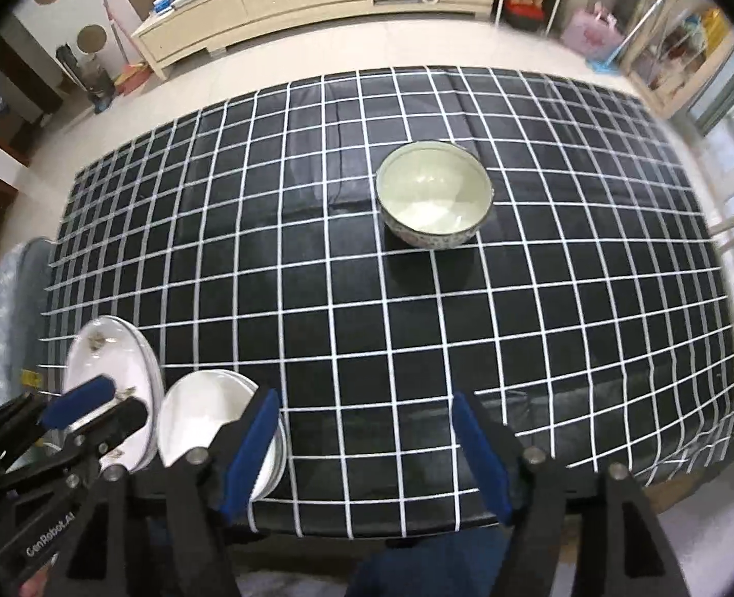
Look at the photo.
Question: Please tell me the depth of the black checked tablecloth at (x=363, y=312) as seen from the camera. I need it in centimeters.
Answer: 28.5cm

Question: between the spot at pixel (x=135, y=147) and the spot at pixel (x=158, y=348) which is further from camera
Answer: the spot at pixel (x=135, y=147)

Question: Can you see whether the spot at pixel (x=204, y=143) or the spot at pixel (x=608, y=209) is farther from the camera?
Answer: the spot at pixel (x=204, y=143)

Question: What's the distance to the spot at pixel (x=344, y=149) from the camera position (centimeters)?
Answer: 32.8cm

Question: Please report the distance between the lens and the spot at pixel (x=301, y=95). I need it in centimeters.
Answer: 35.9cm

